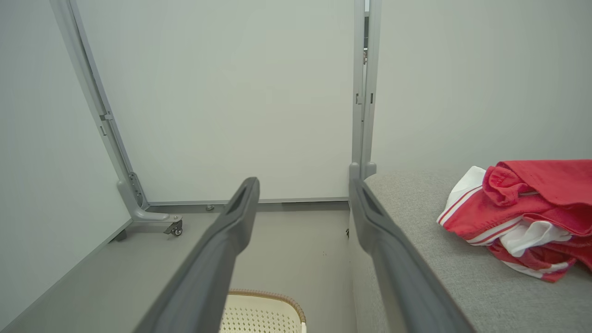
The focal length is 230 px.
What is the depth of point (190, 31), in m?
0.758
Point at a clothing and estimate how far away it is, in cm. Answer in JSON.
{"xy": [522, 217], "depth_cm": 25.4}
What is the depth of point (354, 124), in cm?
84.5
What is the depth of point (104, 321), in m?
0.614
